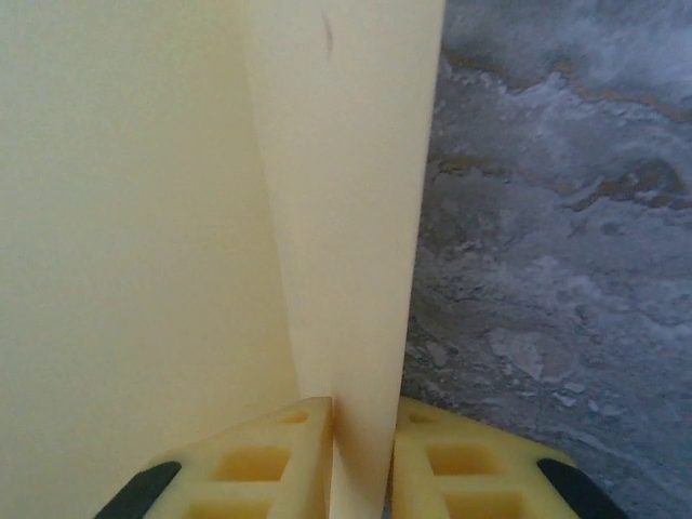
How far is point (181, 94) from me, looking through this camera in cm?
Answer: Roughly 9.3 cm.
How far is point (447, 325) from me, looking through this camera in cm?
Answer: Roughly 8.4 cm.
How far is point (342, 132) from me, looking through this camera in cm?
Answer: Roughly 7.8 cm.
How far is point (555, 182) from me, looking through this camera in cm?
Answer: Roughly 7.0 cm.
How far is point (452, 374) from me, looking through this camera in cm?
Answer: Roughly 8.5 cm.
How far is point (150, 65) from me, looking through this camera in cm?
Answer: Roughly 9.3 cm.
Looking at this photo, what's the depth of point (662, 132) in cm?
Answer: Roughly 6.2 cm.
